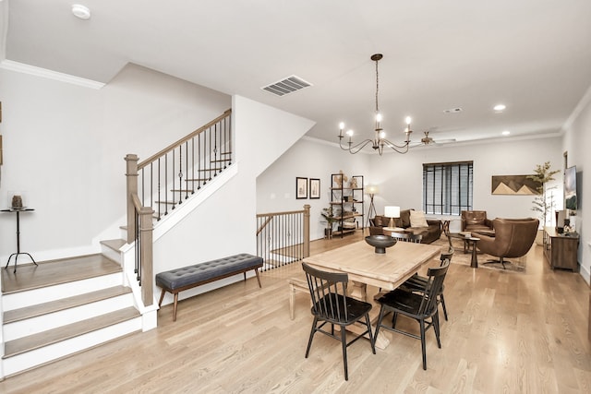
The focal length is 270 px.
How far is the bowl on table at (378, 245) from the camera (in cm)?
315.2
